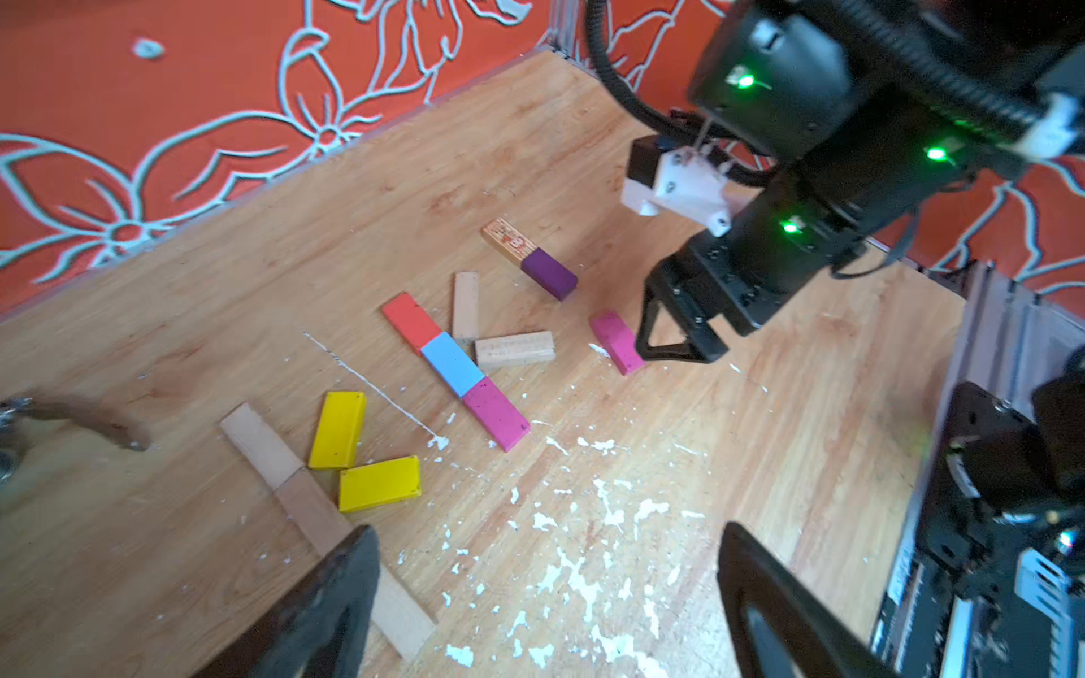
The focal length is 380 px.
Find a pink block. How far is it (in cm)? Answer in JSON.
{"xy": [499, 415], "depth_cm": 33.2}
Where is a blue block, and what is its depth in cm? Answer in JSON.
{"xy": [442, 351], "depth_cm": 35.6}
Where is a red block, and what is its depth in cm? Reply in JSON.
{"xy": [404, 314], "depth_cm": 37.3}
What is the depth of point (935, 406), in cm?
40.4
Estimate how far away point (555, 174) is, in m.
0.515
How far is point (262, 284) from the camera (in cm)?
38.6
